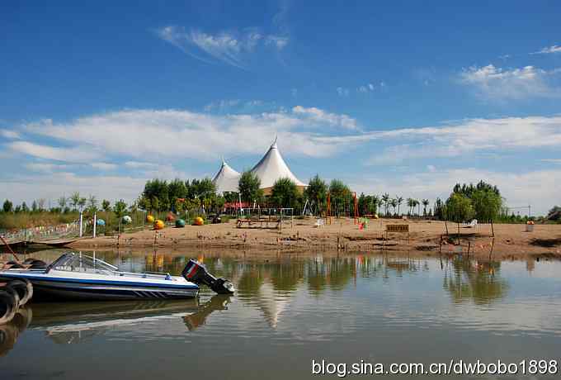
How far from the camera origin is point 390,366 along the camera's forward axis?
29.4ft

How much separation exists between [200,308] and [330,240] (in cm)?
2331

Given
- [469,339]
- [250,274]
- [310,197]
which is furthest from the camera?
[310,197]

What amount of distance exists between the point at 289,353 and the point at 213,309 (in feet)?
15.8

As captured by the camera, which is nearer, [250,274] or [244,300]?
[244,300]

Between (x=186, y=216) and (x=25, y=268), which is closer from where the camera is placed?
(x=25, y=268)

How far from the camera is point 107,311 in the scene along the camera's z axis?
13.4 metres

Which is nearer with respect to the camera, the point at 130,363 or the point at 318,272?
the point at 130,363

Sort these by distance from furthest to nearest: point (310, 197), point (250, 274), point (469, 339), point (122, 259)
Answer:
1. point (310, 197)
2. point (122, 259)
3. point (250, 274)
4. point (469, 339)

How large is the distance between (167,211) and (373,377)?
58.8 metres

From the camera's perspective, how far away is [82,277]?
14109 mm

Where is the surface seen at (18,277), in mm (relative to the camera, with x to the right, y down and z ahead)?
(-7622, 2533, 13594)

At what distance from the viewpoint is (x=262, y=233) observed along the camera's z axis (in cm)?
3900

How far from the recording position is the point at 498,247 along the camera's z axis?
1339 inches

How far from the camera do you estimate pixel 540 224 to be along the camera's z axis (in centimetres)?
5600

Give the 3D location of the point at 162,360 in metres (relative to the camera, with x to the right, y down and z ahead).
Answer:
(-2.27, 3.29, 9.02)

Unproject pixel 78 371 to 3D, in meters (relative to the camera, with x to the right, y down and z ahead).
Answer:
(-3.67, 3.29, 8.49)

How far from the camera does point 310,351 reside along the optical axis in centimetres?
973

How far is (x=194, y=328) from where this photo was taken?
11.7m

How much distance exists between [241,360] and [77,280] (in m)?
7.31

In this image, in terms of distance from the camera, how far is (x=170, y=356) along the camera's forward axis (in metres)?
9.28

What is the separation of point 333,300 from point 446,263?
13.9 m

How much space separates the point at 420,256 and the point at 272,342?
2283 cm
